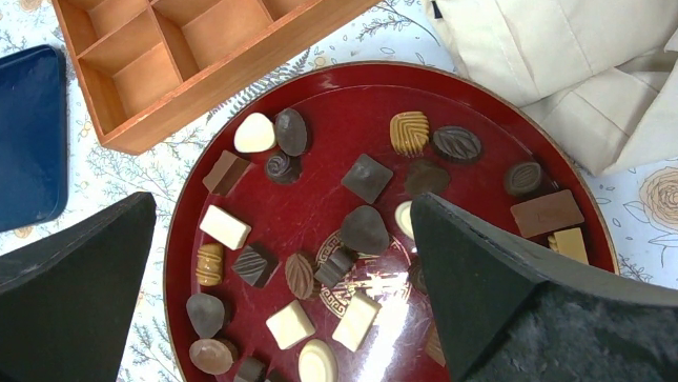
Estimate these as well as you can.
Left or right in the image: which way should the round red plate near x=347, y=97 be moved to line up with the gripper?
left
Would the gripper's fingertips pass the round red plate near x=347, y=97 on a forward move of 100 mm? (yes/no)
no
